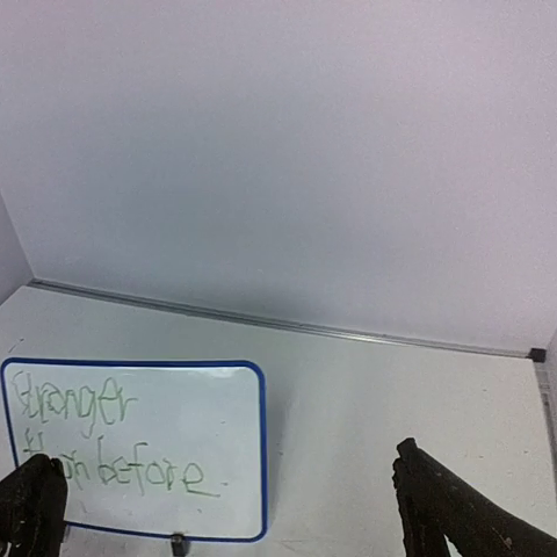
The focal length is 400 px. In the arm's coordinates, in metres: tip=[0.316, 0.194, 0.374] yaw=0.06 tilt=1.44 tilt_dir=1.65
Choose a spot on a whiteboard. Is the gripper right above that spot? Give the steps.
Whiteboard: at (158, 441)
Where the gripper would land: below the picture
Gap right in the picture ≈ -0.104 m
Gap up in the picture ≈ 0.179 m
Picture right, in the arm's axes = (cos(yaw), sin(yaw)) = (cos(0.06), sin(0.06)) = (0.998, 0.060)
Picture up, in the arm's axes = (-sin(yaw), cos(yaw)) = (-0.060, 0.998)
Move = gap right × picture right + gap up × picture up = -0.104 × (0.998, 0.060) + 0.179 × (-0.060, 0.998) = (-0.115, 0.172) m
New position = tip + move = (0.316, 0.194) + (-0.115, 0.172) = (0.201, 0.366) m
Distance to move = √((-0.115)² + 0.172²) = 0.207 m
Lined up (within 0.02 m)? 0.207 ≥ 0.02, so no
